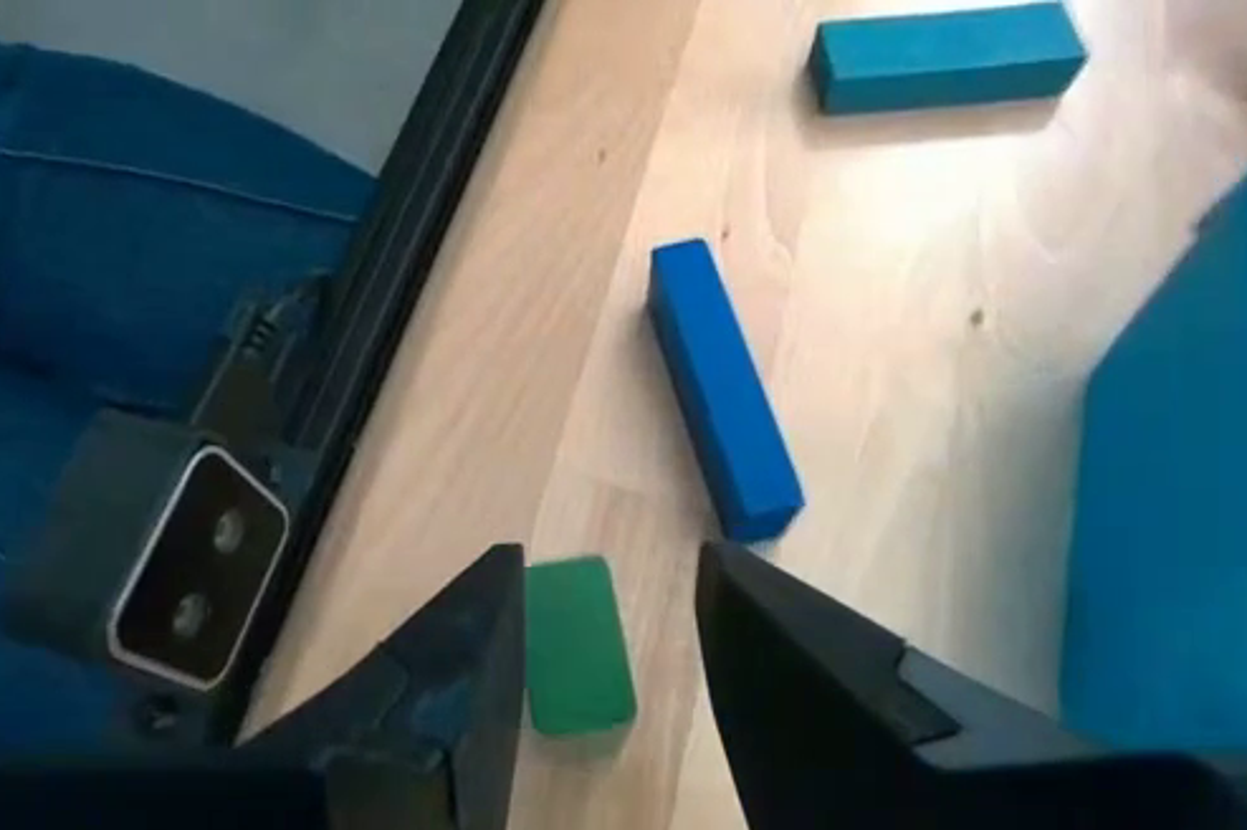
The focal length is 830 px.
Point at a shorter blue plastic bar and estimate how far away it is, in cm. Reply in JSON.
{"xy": [944, 59], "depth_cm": 23.1}
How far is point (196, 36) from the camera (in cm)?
129.8
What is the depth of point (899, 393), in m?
0.20
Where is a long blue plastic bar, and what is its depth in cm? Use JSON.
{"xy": [724, 383], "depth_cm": 18.3}
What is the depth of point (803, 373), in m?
0.21
